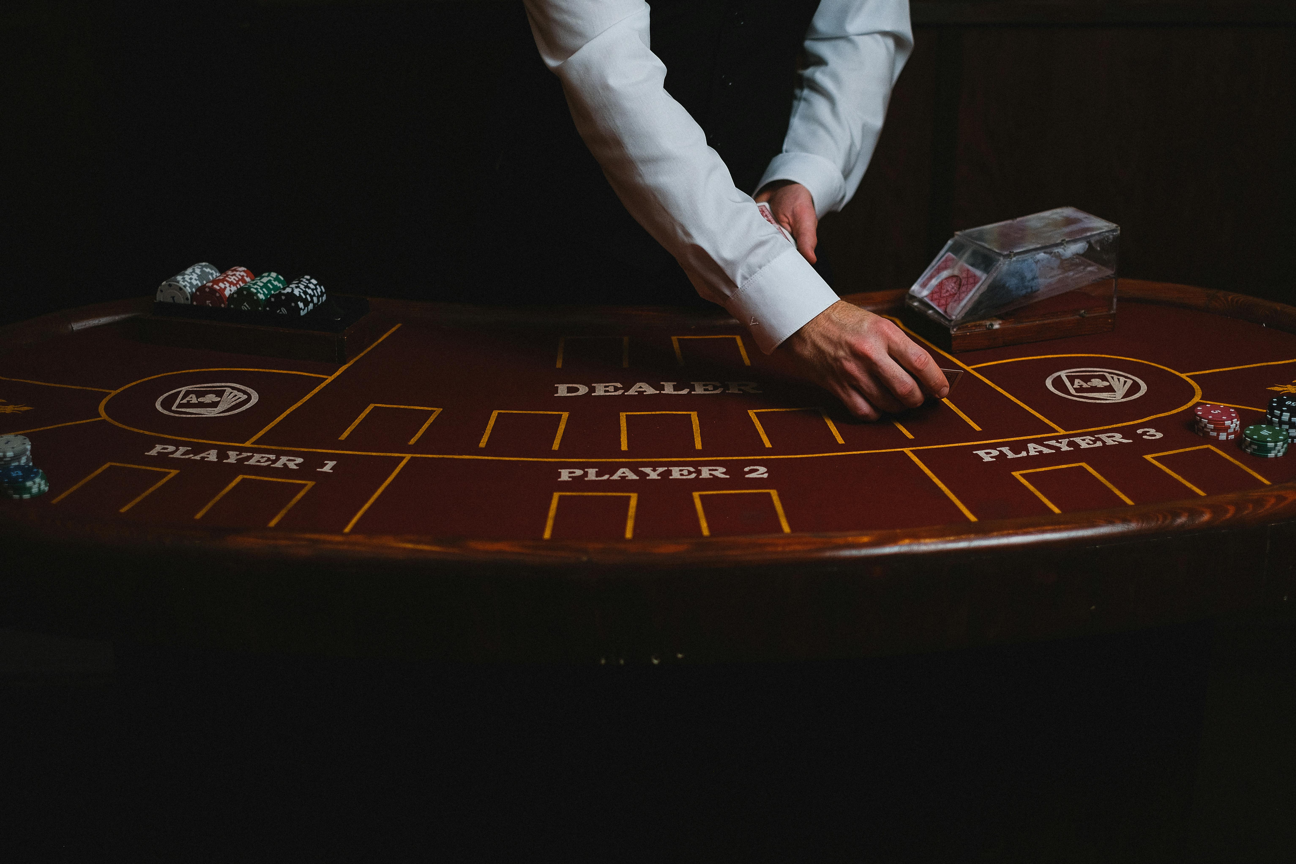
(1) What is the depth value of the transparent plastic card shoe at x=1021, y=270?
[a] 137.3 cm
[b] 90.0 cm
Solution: a
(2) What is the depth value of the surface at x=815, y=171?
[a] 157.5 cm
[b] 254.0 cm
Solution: a
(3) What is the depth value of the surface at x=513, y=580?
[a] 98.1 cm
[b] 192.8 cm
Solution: a
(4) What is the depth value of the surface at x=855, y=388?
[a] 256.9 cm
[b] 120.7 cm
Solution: b
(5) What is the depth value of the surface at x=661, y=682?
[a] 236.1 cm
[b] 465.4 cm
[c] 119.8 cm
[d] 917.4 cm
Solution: c
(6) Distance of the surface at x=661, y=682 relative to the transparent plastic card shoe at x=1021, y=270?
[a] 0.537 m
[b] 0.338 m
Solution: a
